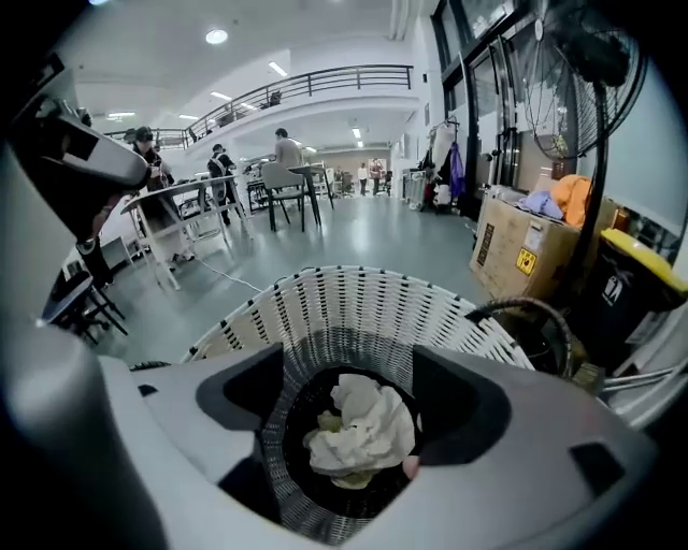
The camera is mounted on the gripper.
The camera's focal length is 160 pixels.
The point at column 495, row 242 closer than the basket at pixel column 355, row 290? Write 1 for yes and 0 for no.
0
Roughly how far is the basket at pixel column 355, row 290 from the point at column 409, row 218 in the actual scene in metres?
Around 2.23 m
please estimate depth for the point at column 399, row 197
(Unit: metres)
Around 4.14 m
